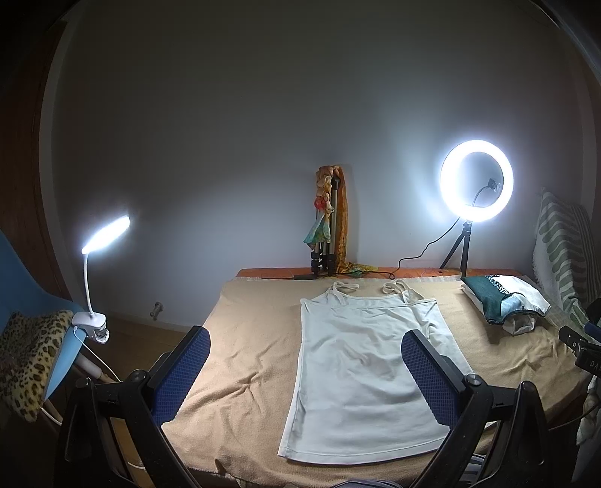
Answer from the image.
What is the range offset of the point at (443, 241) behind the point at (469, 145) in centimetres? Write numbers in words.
Twenty centimetres.
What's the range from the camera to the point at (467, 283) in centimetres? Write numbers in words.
Fifty-six centimetres.
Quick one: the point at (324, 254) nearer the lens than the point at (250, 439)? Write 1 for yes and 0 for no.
0
